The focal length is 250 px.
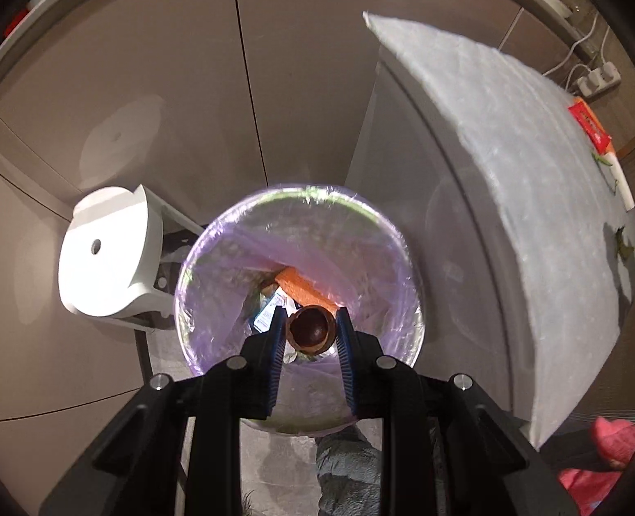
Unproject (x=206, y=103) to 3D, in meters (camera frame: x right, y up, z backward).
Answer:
(-0.177, 0.249, -0.324)

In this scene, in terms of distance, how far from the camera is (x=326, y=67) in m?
0.310

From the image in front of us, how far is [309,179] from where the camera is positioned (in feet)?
2.097

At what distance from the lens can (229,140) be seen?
1.405 ft

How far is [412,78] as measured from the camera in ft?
0.472

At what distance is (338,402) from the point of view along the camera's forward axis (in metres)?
0.242

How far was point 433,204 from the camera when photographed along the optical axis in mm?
216

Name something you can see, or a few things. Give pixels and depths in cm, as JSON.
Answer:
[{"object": "brown fruit shell", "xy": [309, 329], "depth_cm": 12.4}, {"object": "bin", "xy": [400, 251], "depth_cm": 26.6}]

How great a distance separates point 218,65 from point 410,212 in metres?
0.329

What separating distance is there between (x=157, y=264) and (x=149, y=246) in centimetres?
4.6

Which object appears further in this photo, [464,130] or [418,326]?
[418,326]

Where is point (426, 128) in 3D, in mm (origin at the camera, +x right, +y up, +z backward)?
(98, 115, -189)

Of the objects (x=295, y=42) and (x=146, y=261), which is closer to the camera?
(x=295, y=42)

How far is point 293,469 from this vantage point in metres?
0.640

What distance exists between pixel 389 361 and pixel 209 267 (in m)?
0.239

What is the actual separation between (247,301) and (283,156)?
1.078 feet

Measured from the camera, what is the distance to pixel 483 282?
0.160 meters

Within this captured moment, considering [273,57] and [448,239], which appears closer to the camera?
[448,239]
